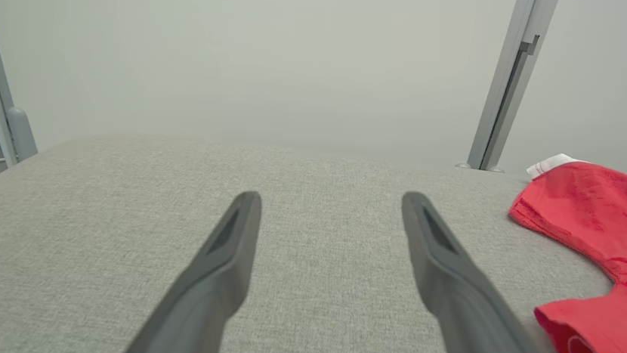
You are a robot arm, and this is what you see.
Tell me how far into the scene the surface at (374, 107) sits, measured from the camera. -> The camera is 0.718 m from the surface at (374, 107).
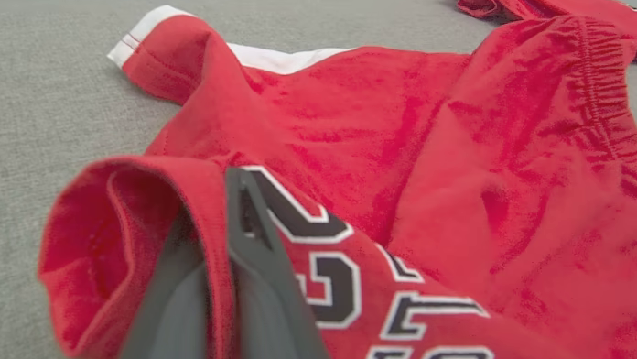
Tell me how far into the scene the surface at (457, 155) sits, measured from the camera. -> The camera is 0.210 m from the surface at (457, 155).
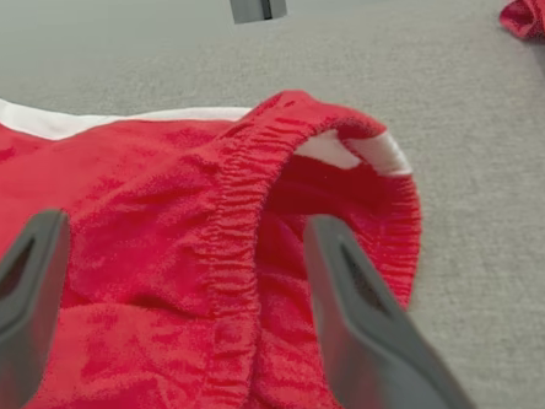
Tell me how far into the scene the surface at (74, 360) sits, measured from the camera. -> The camera is 0.158 m from the surface at (74, 360).
